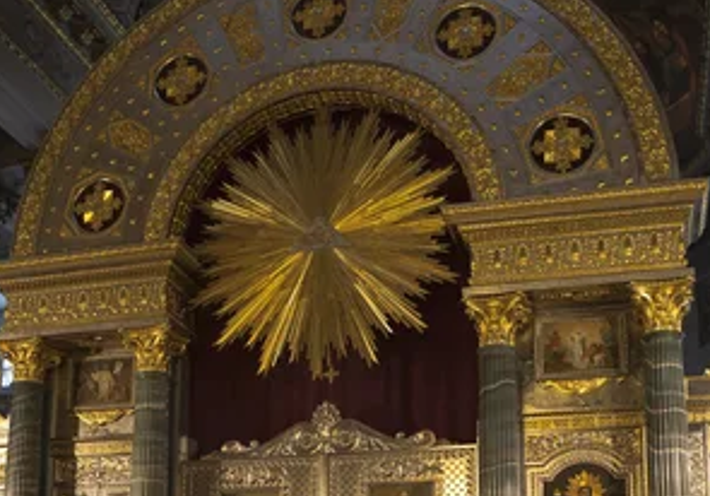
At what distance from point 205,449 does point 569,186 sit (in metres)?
4.30

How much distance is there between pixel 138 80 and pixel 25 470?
3.97 metres

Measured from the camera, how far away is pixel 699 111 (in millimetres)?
21128

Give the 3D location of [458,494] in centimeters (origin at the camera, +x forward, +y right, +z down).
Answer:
(1255, 92, 220)

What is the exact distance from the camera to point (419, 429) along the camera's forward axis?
12936mm

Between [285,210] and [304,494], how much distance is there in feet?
8.73

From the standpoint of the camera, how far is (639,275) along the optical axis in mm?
11869

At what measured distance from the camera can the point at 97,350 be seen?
13860mm

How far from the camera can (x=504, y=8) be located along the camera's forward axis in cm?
1310

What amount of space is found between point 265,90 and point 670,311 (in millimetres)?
4415

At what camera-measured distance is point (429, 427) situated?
510 inches

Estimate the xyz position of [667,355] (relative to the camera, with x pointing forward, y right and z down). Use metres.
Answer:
(11.70, 2.59, 0.89)

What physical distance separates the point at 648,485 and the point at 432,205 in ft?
10.5

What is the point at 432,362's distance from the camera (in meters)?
13.1

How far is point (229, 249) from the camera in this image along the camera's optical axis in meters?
13.5

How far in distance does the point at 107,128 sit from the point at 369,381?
366 centimetres

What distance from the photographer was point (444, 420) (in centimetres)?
1294

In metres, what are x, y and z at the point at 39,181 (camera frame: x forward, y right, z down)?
(14.08, -3.14, -0.66)

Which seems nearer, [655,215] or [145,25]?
[655,215]

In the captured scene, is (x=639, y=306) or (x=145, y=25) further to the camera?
(x=145, y=25)
